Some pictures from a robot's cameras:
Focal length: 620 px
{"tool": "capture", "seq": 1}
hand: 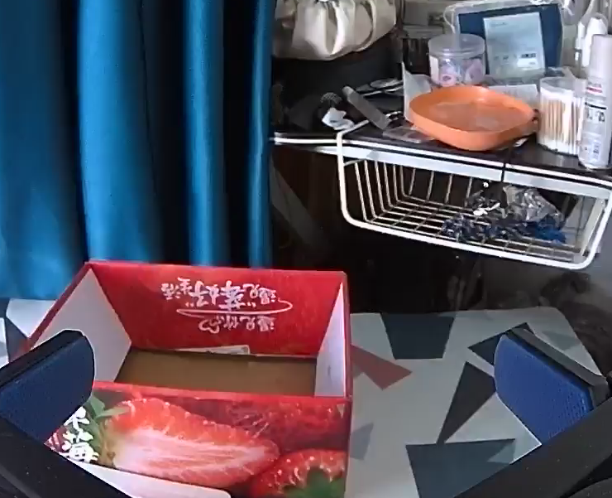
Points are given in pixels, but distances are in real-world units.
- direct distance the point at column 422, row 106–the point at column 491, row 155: 12 centimetres
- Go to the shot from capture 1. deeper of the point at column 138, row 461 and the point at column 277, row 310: the point at column 277, row 310
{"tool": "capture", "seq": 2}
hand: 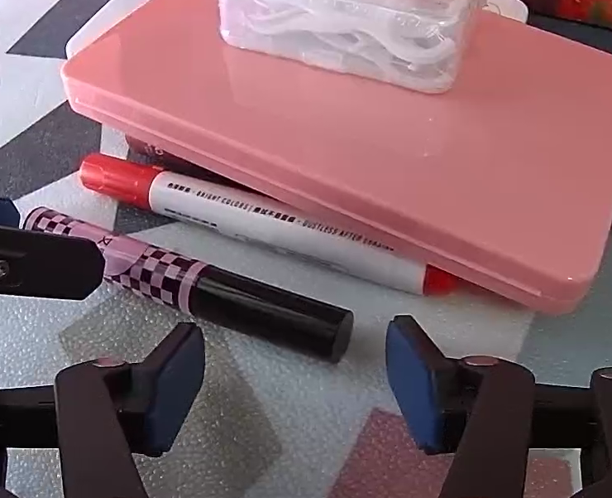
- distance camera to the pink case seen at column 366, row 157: 17 centimetres
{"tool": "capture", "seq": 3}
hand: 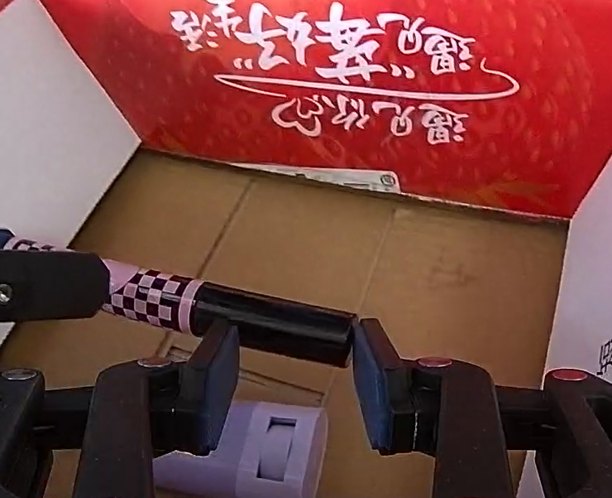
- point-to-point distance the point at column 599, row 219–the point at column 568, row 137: 4 centimetres
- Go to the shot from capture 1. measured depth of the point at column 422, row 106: 78 centimetres
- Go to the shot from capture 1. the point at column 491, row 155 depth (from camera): 72 centimetres
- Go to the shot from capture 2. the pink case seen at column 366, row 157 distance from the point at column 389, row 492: 9 centimetres
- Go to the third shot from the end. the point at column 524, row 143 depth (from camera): 75 centimetres
